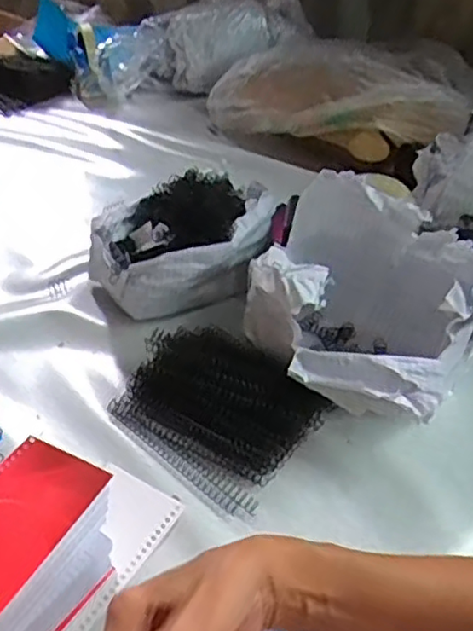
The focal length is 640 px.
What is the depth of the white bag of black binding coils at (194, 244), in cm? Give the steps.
Edges: (90, 240), (270, 240)
Real size ≈ 19.3 cm
Size in pixels = 270 - 90 = 180 px
Distance = focal length * real size / size in pixels = 640 * 19.3 / 180 = 68.6 cm
